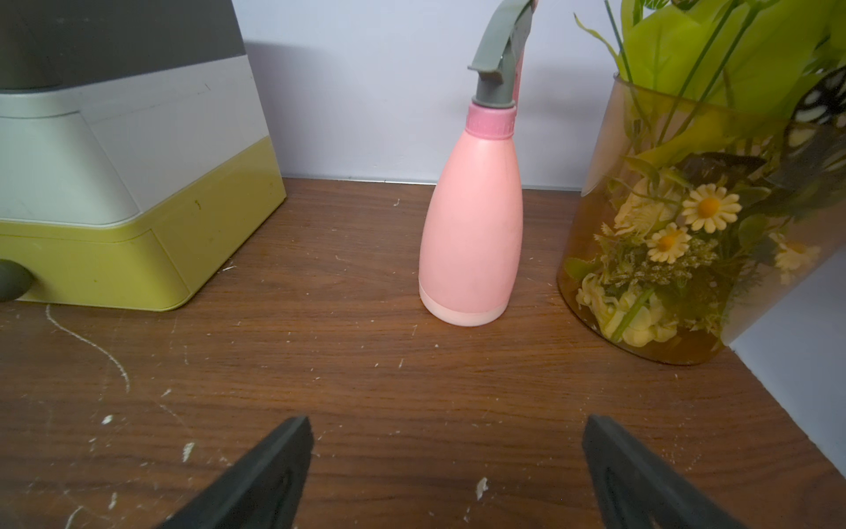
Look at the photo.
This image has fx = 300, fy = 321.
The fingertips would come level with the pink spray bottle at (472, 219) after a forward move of thirteen centimetres.
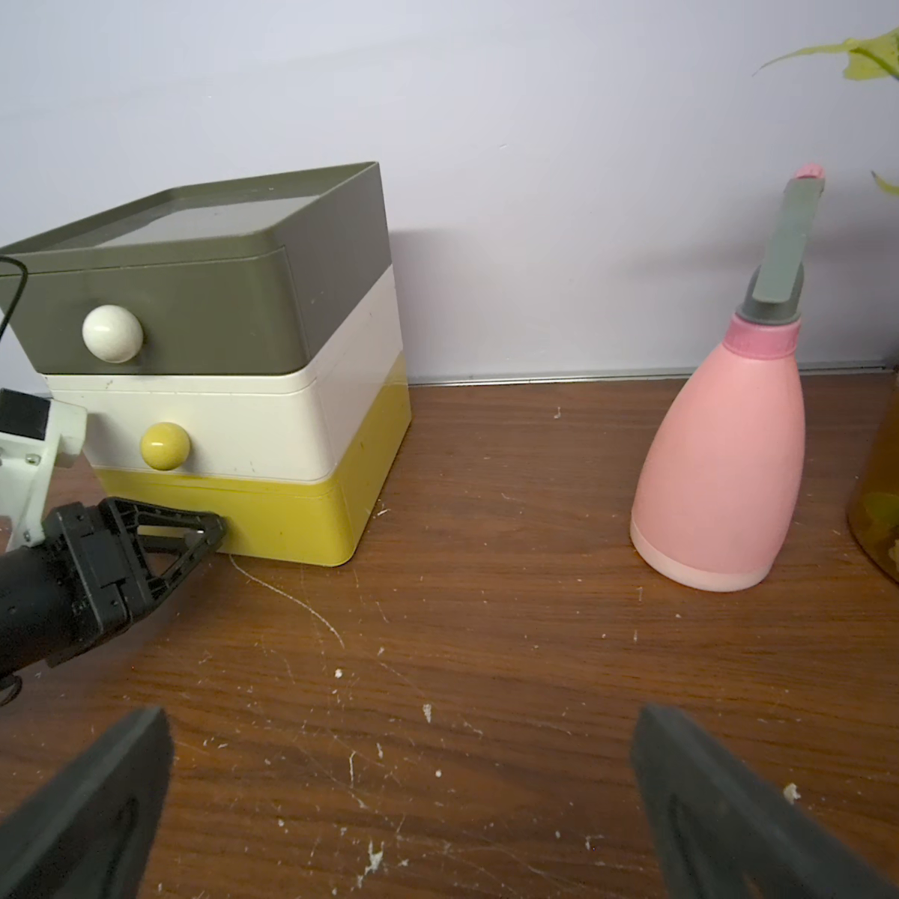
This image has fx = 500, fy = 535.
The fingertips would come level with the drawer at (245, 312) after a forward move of twenty centimetres.
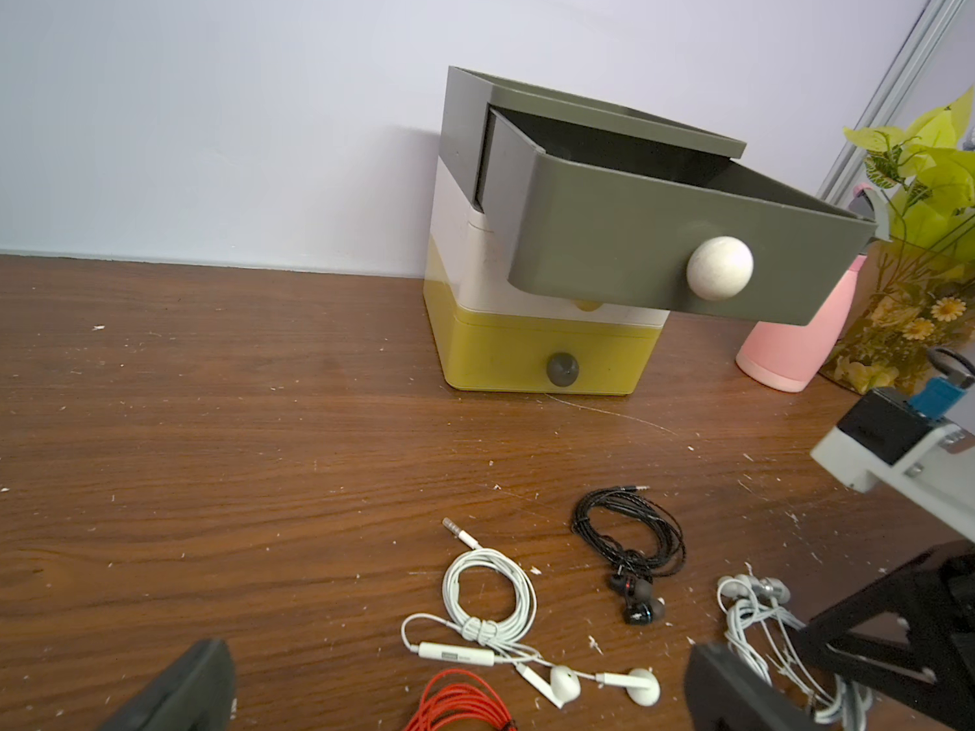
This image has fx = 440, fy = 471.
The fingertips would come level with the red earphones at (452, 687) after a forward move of six centimetres.
